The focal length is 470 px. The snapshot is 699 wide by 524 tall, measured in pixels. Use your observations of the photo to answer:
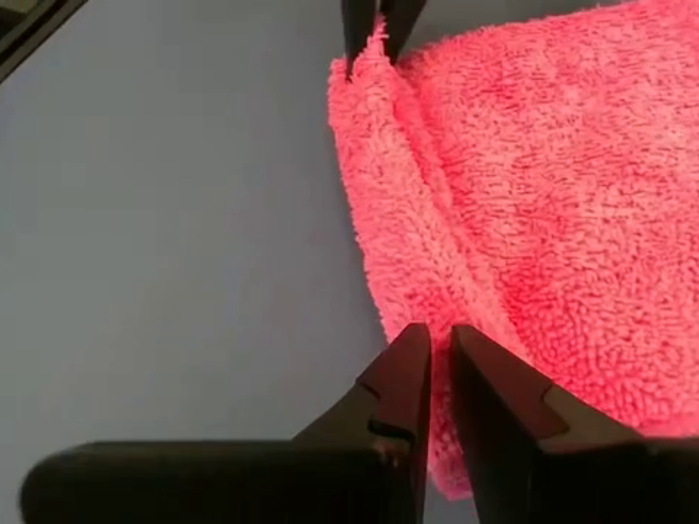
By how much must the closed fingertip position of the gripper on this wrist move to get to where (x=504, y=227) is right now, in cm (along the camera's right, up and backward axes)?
(2.8, 3.0, -3.3)

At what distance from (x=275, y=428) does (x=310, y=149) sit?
9.7cm

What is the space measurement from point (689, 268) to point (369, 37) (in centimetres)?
12.9

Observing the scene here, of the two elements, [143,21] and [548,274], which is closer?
[548,274]

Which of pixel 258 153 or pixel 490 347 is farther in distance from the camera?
pixel 258 153

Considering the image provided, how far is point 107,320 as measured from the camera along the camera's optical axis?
0.495 ft

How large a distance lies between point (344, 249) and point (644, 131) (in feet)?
0.354

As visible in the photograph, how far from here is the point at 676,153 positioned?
14.4 cm

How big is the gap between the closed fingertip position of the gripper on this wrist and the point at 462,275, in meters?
0.022

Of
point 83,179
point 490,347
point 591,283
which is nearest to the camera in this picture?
point 490,347

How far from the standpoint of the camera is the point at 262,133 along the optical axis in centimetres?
18.1

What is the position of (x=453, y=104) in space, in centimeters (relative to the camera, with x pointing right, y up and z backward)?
(3.7, 5.6, -16.5)

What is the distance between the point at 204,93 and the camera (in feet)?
0.640

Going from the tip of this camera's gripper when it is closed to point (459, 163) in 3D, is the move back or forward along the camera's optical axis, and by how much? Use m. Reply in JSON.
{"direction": "forward", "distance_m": 0.046}

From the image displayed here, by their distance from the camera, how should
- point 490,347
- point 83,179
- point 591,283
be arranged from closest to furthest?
point 490,347
point 591,283
point 83,179

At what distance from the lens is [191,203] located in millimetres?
169

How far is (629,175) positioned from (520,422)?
116 millimetres

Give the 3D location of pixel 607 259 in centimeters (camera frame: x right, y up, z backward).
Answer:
(7.6, 0.1, -13.3)

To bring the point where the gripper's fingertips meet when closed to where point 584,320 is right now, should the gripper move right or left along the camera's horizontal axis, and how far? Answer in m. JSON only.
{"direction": "right", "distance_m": 0.046}

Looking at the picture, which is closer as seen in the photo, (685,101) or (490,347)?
(490,347)

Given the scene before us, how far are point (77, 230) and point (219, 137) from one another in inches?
2.31

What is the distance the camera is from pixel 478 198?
0.147 meters

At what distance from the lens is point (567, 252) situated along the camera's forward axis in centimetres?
13.5

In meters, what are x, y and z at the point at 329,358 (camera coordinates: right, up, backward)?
(-0.005, -0.028, -0.135)

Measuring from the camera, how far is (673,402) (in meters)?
0.115

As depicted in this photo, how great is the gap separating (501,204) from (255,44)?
0.131 m

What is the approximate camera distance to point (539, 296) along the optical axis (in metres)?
0.130
